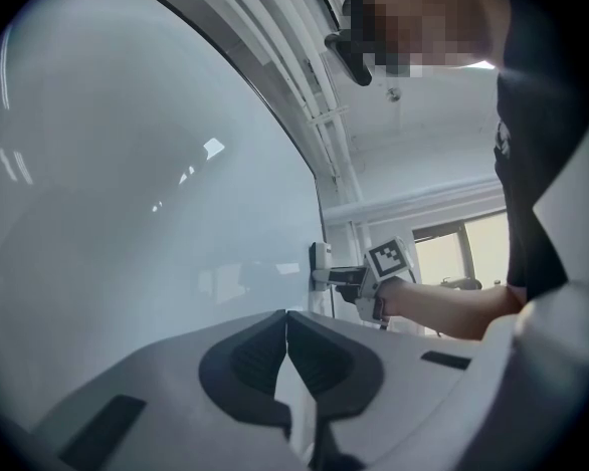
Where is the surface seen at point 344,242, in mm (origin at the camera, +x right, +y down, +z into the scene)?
(661, 93, 1968)

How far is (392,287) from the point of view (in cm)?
23.9

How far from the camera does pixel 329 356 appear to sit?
0.216 feet

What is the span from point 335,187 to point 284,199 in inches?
79.37

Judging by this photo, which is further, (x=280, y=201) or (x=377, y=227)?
(x=377, y=227)

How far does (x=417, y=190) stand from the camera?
1.36 metres

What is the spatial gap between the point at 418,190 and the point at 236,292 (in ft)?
6.30

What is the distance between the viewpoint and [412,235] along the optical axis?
1.75m

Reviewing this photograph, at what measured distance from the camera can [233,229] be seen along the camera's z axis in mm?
162

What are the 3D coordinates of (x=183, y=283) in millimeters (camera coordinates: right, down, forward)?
(-87, 38, 99)

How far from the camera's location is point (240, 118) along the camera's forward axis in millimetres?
206

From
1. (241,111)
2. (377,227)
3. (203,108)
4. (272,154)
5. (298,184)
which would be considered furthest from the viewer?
(377,227)

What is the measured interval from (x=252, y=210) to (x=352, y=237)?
6.224 feet

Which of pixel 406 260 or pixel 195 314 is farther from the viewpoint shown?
pixel 406 260

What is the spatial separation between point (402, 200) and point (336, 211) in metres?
0.74

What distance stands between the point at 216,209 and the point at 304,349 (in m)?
0.15

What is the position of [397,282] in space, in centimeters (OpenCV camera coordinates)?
(18.5, 8.4, 23.8)

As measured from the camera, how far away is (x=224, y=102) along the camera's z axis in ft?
0.57

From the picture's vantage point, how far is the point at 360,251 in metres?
1.89

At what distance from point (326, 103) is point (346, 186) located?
3.566 feet

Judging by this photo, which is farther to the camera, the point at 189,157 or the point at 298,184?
the point at 298,184

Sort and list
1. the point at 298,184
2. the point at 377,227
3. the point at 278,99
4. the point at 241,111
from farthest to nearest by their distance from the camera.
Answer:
the point at 377,227, the point at 278,99, the point at 298,184, the point at 241,111

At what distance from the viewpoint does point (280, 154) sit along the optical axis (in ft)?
1.08
